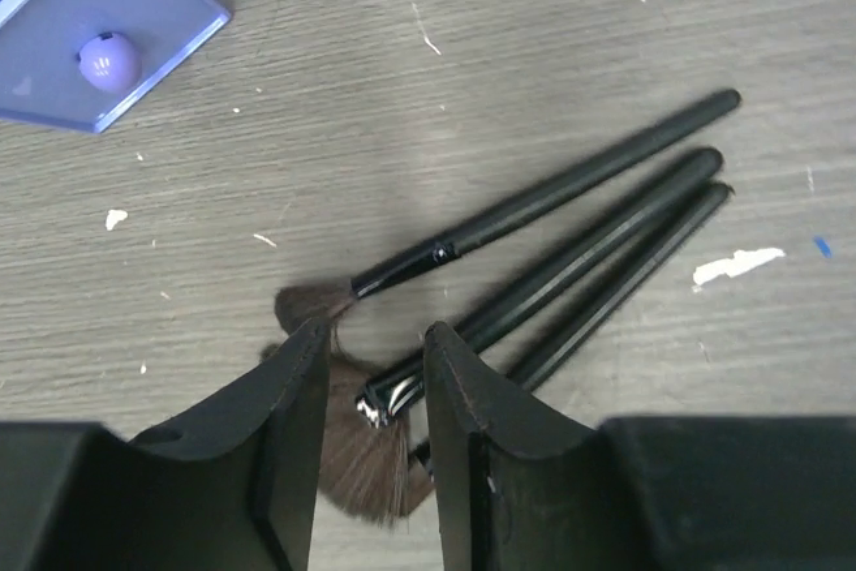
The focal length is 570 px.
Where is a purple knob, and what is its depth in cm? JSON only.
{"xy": [110, 65], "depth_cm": 17.8}
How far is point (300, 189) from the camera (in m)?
0.214
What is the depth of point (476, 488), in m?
0.070
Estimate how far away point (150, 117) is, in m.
0.221
